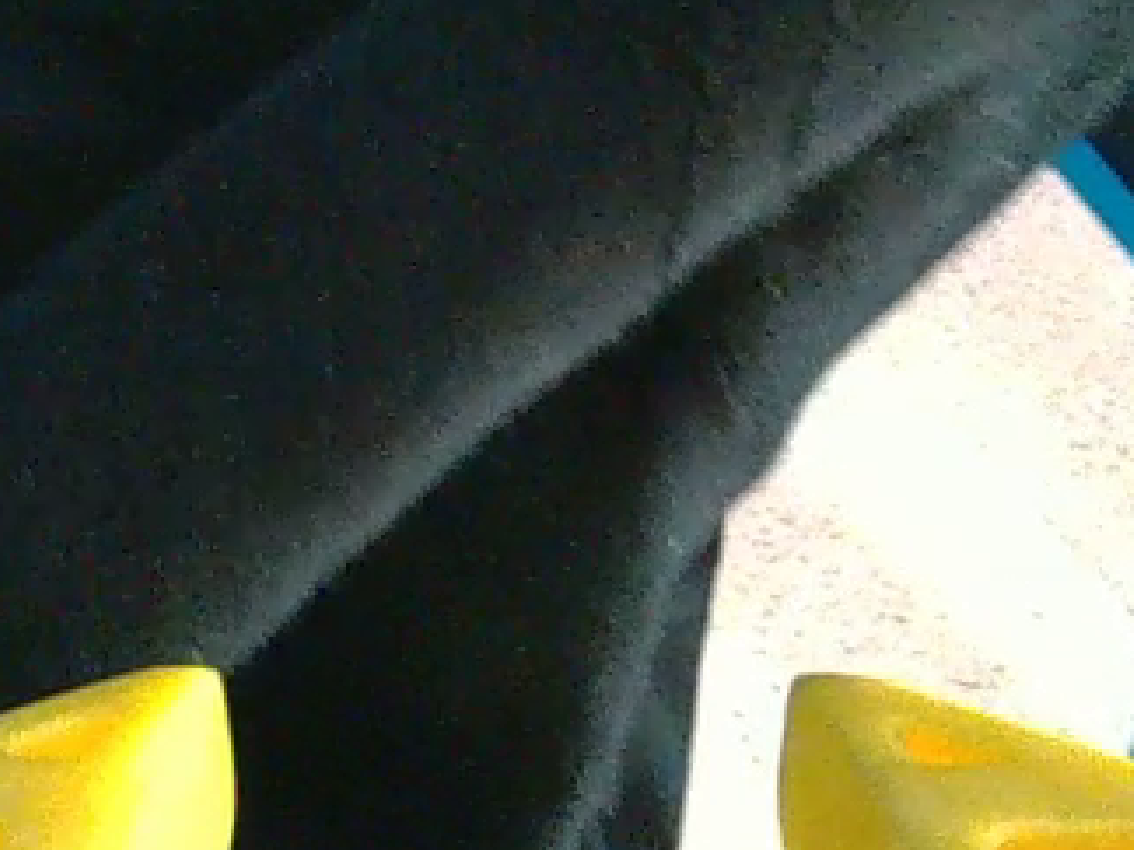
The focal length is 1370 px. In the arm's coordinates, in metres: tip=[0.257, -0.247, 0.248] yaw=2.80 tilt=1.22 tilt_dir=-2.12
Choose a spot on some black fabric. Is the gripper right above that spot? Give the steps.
Black fabric: pixel (414, 208)
Spot straight below the gripper: below the picture
Gap right in the picture ≈ -0.017 m
Gap up in the picture ≈ 0.029 m
Picture right, in the arm's axes = (cos(yaw), sin(yaw)) = (cos(2.80), sin(2.80)) = (-0.942, 0.335)
Picture up, in the arm's axes = (-sin(yaw), cos(yaw)) = (-0.335, -0.942)
Move = gap right * picture right + gap up * picture up = -0.017 * (-0.942, 0.335) + 0.029 * (-0.335, -0.942) = (0.006, -0.033) m
Goal = tip + move = (0.257, -0.247) + (0.006, -0.033) = (0.263, -0.280) m
Length of the move = sqrt(0.006^2 + (-0.033)^2) = 0.034 m
Lined up (within 0.02 m)? 0.034 >= 0.02, so no
